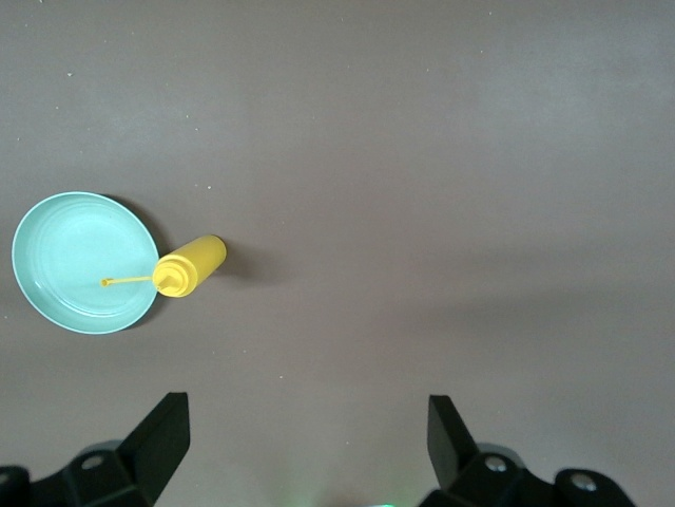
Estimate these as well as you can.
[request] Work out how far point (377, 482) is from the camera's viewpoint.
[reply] 0.654 meters
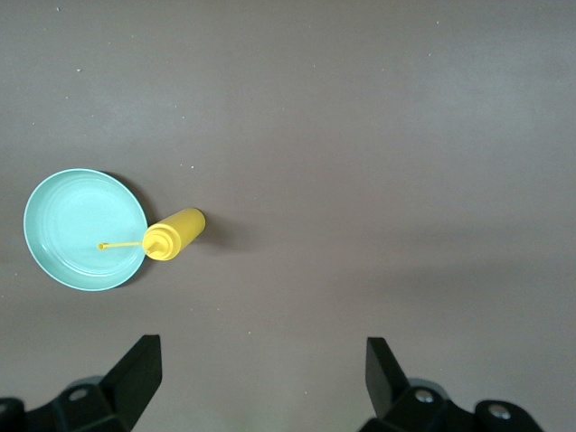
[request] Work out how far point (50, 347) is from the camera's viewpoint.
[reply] 0.617 meters
